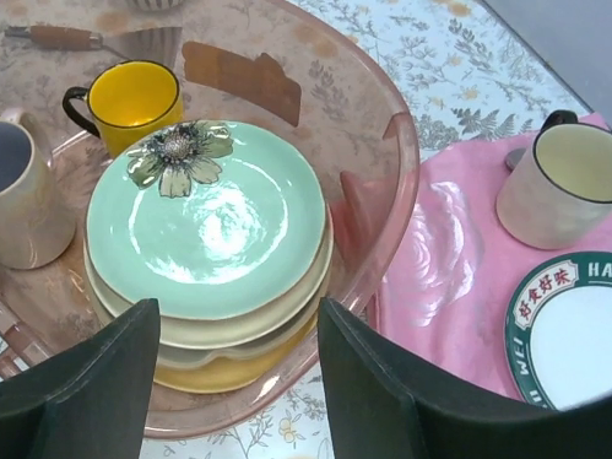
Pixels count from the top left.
Operator: Please say whether the large mint-green plate near (207, 215) appears left or right of the pink cloth near (458, 268) in the photo.
Robot: left
Operator: To get the pink cloth near (458, 268) to the yellow mug, which way does it have to go in the frame: down or up?
Robot: up
Operator: Horizontally in the frame, is the yellow mug to the right or left of the hand?
Robot: left
